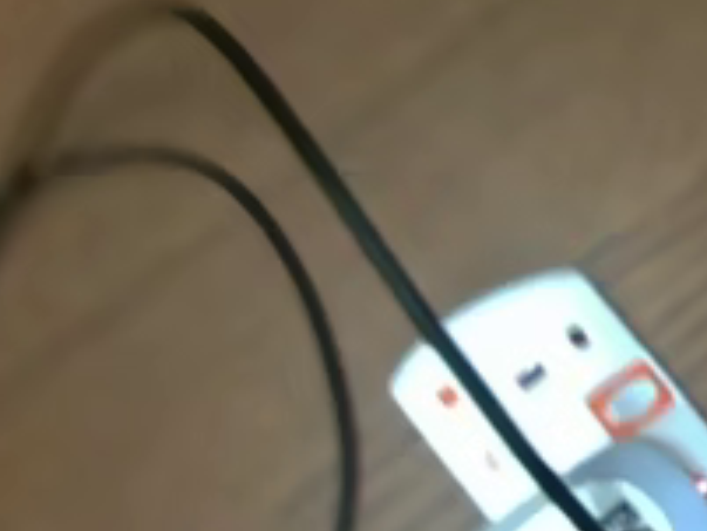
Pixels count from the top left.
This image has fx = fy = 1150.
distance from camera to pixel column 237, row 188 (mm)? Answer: ~386 mm.
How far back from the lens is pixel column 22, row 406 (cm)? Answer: ~39.8 cm.
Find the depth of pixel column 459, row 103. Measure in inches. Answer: ~14.5 in.
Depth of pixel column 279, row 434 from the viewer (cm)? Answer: ~36.7 cm.
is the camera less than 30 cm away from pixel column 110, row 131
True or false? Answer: False.
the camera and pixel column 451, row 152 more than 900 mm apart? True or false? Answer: False.
